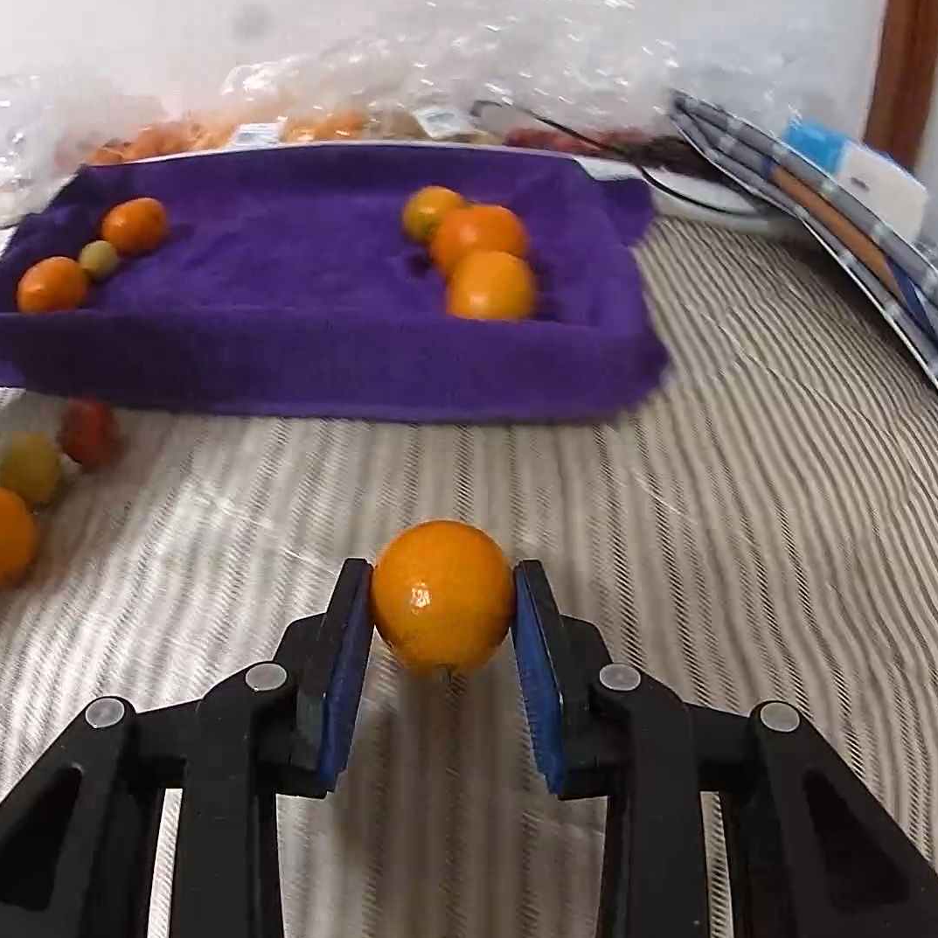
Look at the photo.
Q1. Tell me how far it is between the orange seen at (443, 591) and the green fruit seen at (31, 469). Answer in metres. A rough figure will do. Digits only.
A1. 0.15

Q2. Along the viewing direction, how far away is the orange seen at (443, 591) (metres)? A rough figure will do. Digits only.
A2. 0.10

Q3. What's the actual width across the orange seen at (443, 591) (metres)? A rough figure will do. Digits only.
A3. 0.03

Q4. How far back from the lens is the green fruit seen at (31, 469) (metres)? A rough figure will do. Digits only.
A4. 0.14

